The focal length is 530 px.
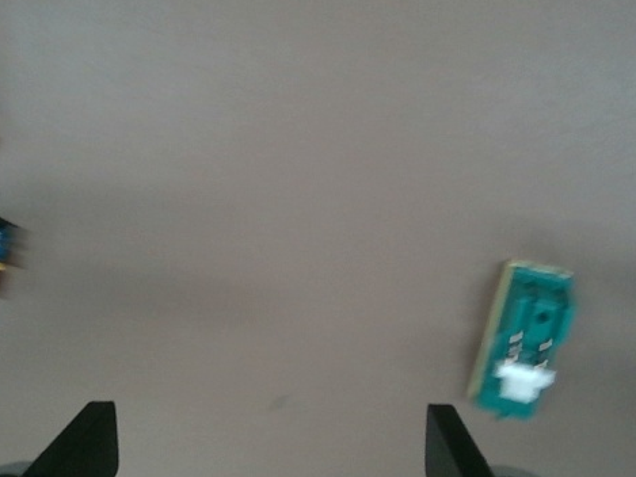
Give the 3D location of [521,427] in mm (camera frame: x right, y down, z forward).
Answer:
(174, 162, 453)

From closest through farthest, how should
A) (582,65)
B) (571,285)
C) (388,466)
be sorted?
(582,65), (571,285), (388,466)

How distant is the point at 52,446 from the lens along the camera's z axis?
12.1 centimetres

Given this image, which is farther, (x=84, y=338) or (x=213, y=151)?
(x=84, y=338)

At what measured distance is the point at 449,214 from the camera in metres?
0.43

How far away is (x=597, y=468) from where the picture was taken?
0.45 metres

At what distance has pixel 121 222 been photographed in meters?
0.46

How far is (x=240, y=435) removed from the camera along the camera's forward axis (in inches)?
18.94

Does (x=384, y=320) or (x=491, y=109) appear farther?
(x=384, y=320)

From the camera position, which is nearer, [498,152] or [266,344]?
[498,152]

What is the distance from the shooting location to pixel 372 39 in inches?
16.28

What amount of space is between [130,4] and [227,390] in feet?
1.13

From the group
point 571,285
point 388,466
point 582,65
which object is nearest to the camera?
point 582,65

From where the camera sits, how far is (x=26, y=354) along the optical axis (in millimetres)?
491

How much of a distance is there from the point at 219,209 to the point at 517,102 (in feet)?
0.84

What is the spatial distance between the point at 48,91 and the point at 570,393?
0.52 meters

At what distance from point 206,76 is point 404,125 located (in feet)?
0.55

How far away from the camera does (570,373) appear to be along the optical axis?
1.447 feet

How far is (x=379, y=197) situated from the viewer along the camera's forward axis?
43.3 centimetres

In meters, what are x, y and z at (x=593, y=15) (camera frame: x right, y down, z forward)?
(0.206, -0.167, 0.395)

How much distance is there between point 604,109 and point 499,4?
0.11 metres

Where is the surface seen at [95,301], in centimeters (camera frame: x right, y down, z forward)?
(-20.4, 5.8, 47.5)

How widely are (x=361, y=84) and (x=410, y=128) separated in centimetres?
5.2
